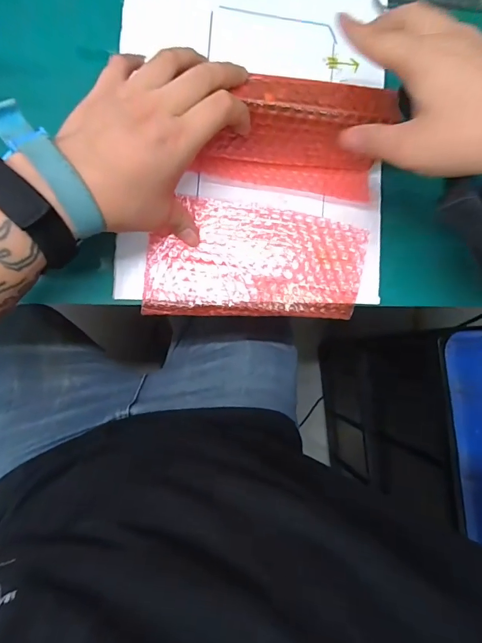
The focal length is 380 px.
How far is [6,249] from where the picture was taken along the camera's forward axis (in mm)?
220

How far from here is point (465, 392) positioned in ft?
1.692

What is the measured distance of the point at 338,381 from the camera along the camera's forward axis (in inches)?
41.83

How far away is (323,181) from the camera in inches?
13.86

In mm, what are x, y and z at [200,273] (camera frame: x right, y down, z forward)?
(-36, -43, 342)

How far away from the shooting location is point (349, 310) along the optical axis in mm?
359

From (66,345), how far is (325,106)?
0.499 metres

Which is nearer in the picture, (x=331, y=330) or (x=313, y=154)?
(x=313, y=154)

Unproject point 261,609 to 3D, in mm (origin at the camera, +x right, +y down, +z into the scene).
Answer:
(10, 135, 179)

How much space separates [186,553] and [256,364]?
299mm

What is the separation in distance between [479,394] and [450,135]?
1.264 ft

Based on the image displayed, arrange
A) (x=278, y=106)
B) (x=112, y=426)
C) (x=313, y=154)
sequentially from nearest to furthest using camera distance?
(x=278, y=106), (x=313, y=154), (x=112, y=426)

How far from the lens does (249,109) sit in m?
0.291

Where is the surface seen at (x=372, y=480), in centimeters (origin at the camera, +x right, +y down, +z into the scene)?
(26.7, 32.2, 77.7)

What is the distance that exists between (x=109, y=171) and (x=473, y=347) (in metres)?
0.487

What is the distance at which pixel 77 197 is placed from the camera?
234mm

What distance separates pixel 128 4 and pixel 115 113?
17.8cm

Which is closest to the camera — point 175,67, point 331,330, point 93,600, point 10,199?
point 93,600

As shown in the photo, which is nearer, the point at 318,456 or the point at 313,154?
the point at 313,154

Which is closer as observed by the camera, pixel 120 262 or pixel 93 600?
pixel 93 600

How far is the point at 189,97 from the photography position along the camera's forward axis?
262 mm

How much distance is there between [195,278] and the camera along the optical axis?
341mm

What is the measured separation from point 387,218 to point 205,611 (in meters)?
0.331
